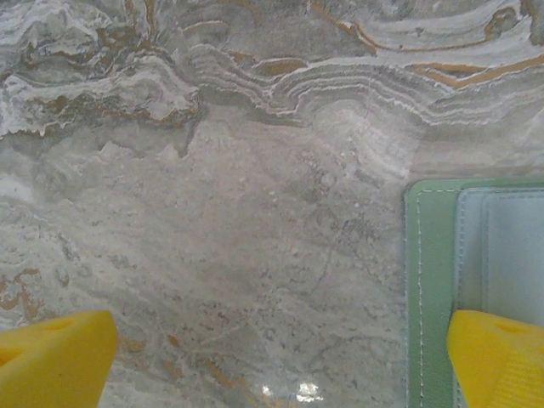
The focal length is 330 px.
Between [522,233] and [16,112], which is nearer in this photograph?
[522,233]

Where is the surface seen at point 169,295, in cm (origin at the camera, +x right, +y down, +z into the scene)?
(-3.6, 3.1, 11.2)

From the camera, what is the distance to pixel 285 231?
0.11 m

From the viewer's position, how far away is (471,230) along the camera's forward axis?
0.314 feet

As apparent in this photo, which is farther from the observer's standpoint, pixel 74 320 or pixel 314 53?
pixel 314 53

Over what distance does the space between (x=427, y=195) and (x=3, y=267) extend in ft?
0.50

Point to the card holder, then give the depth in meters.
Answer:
(431,280), 0.098 meters

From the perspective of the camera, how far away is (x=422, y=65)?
0.10 metres

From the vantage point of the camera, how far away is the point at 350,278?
0.10 meters

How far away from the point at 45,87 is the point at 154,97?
0.144 feet

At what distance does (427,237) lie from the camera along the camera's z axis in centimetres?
9.8

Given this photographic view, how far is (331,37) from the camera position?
0.10 m

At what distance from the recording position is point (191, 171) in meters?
0.11

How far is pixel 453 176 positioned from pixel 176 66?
9.5cm

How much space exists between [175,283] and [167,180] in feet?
0.11

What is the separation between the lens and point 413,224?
9.9cm

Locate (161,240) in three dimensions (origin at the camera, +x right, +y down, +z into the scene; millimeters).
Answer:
(-39, 12, 113)
